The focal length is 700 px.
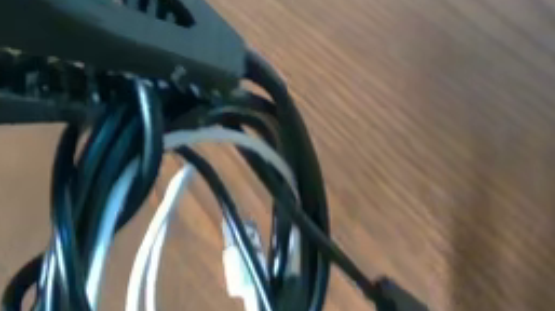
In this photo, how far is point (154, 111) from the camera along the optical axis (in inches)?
5.60

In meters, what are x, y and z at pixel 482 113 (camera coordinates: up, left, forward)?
(0.021, -0.100, 0.378)

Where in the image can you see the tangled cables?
[85,305]

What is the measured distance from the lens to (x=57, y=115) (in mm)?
138

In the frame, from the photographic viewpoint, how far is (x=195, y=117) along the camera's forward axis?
0.502 feet

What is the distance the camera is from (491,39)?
40.1 centimetres

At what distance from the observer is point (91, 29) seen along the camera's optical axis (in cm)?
12.2

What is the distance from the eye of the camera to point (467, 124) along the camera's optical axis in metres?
0.376

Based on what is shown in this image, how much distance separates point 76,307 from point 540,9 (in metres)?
0.340

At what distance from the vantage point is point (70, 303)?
0.432 feet

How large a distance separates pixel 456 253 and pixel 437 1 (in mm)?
155

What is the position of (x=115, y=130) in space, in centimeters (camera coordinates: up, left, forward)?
(0.5, 3.4, 14.2)

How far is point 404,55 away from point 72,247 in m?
0.303

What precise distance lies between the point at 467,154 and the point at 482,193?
0.075 feet

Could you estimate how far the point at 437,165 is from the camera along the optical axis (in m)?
0.368

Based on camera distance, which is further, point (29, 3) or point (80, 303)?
point (80, 303)

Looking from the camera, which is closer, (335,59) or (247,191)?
(247,191)

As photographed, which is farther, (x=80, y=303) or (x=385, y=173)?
(x=385, y=173)
